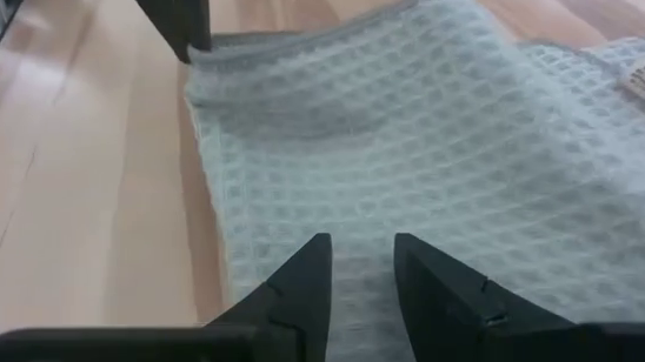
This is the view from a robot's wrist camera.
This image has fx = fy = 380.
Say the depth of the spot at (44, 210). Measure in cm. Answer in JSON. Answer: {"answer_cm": 16.7}
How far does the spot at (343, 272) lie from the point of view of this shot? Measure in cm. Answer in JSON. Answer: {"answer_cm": 12.2}
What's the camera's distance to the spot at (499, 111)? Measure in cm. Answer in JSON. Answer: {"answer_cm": 14.6}
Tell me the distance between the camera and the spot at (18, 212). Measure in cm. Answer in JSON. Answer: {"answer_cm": 16.9}
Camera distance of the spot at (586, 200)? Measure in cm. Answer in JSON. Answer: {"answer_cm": 12.7}
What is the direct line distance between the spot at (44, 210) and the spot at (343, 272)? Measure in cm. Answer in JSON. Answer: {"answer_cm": 13.7}
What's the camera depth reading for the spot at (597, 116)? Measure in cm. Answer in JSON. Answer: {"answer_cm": 15.6}
